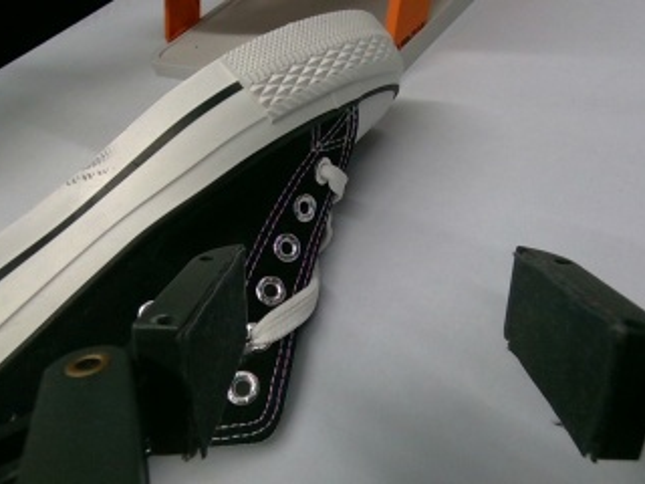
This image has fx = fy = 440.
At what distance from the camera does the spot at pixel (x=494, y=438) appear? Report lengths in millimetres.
I'd estimate 114 millimetres.
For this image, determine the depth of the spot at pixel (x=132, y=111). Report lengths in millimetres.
It's about 338 millimetres away.
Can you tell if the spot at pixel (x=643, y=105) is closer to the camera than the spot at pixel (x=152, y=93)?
yes
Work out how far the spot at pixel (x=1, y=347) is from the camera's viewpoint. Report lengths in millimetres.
113 millimetres or so.
